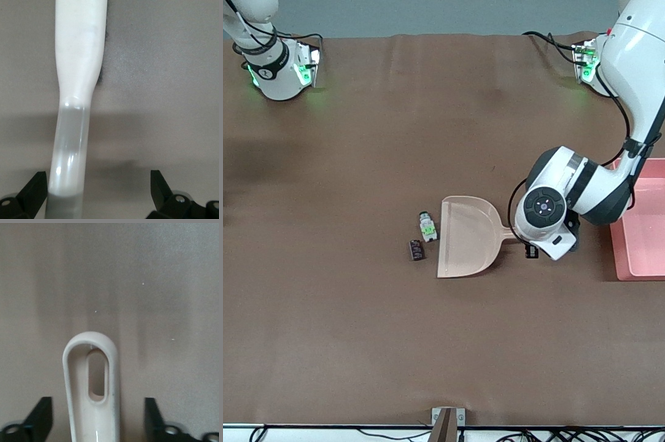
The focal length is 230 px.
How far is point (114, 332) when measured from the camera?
216mm

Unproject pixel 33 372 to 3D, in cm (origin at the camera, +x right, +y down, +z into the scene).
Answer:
(-7.9, 4.2, 23.6)

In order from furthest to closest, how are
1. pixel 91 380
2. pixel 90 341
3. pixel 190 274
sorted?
pixel 91 380, pixel 190 274, pixel 90 341

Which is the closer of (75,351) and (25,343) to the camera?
(75,351)

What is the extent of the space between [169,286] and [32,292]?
0.451 ft

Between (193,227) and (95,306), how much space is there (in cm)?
11.4

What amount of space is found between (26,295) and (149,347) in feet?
0.447

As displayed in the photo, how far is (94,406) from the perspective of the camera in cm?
13.7

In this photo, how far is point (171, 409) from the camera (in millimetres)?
209

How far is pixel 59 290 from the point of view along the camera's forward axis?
0.741ft

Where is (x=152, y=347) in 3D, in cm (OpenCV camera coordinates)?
(4.0, 1.4, 21.0)

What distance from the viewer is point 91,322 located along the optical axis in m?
0.221

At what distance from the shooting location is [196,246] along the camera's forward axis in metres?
0.197

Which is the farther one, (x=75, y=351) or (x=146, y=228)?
(x=146, y=228)

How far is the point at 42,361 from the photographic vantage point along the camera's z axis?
0.766 feet

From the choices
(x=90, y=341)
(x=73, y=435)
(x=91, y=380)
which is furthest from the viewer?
(x=91, y=380)

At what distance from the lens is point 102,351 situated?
12.6 cm

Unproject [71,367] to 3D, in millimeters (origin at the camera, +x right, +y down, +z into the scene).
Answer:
(-21, 19, 124)

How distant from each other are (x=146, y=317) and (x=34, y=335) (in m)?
0.117

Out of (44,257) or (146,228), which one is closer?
(146,228)

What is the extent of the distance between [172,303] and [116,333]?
5.9 centimetres

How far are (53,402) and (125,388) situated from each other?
78 mm

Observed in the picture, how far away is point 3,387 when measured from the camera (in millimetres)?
245
